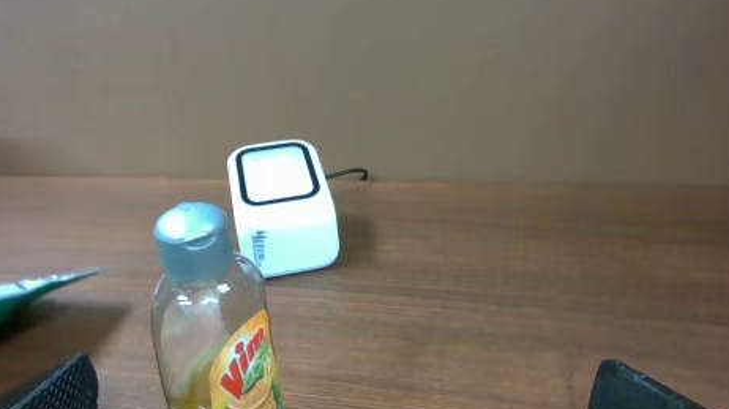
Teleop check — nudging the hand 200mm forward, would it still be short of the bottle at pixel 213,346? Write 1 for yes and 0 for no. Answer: 0
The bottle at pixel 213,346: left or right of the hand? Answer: Horizontally, the bottle at pixel 213,346 is offset from the gripper to the left.
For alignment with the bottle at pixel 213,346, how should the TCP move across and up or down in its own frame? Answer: The sideways and vertical offset from the gripper's axis to the bottle at pixel 213,346 is 59mm left and 87mm down.
